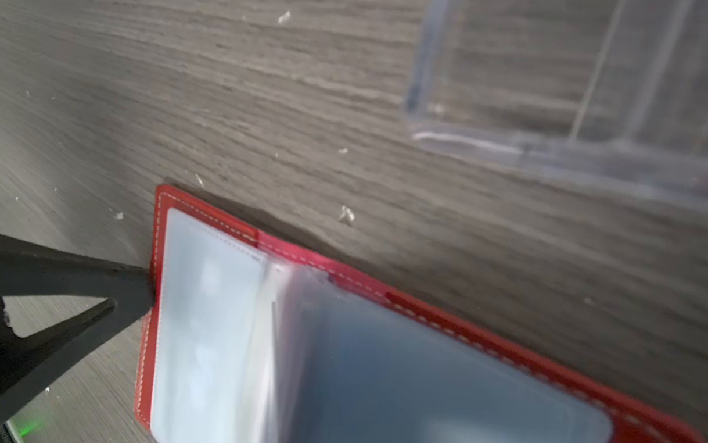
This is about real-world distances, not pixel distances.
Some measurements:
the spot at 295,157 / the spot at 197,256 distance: 5.3 centimetres
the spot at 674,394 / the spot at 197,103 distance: 13.4 centimetres
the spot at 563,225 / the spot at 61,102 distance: 21.8 centimetres
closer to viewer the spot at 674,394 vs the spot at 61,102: the spot at 674,394
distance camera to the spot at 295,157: 10.9 centimetres
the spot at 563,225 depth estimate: 8.1 centimetres
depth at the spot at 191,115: 12.9 centimetres
